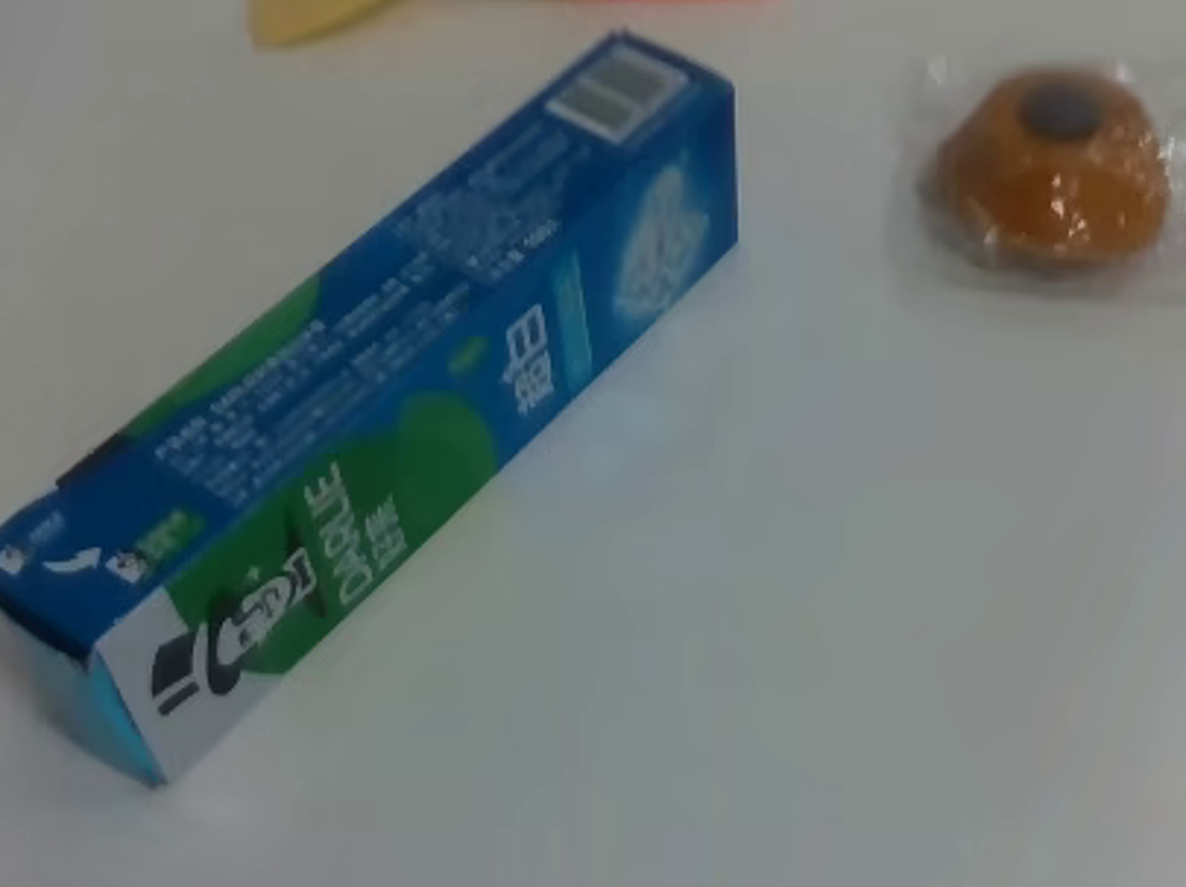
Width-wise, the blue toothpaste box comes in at 70 mm.
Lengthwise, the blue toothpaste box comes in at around 239 mm.
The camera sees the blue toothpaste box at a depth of 430 mm.
